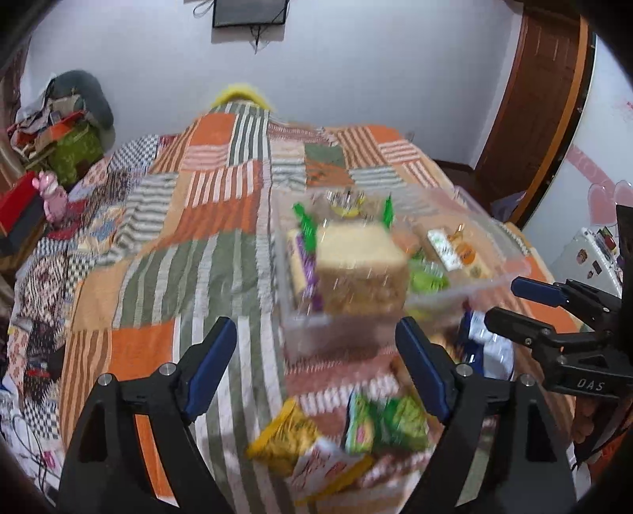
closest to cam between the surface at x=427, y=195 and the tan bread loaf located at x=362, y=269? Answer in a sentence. Of the surface at x=427, y=195 and the tan bread loaf located at x=362, y=269, the shallower in depth is the tan bread loaf located at x=362, y=269.
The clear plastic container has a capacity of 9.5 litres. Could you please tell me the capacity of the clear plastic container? 9.5 litres
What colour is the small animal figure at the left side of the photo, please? The small animal figure is pink.
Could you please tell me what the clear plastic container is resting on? The patchwork bedspread
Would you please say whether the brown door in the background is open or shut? The brown door is open.
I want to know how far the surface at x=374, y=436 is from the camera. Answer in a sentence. The surface at x=374, y=436 sits 132 millimetres from the camera.
